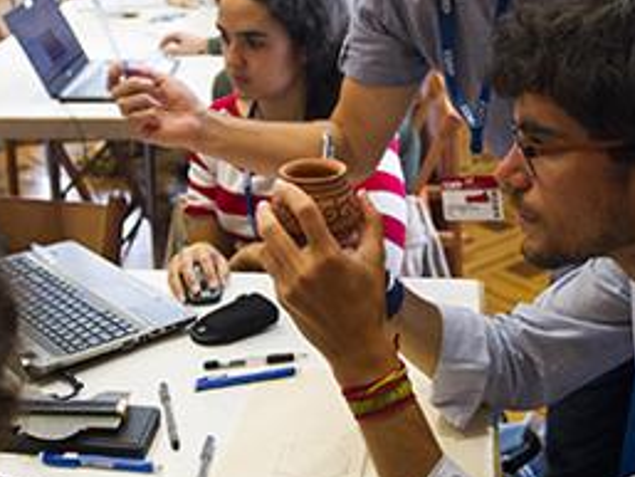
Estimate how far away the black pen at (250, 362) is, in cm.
152.8
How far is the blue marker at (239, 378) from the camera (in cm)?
148.4
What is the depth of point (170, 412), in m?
1.393
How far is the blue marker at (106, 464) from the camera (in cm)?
131.4
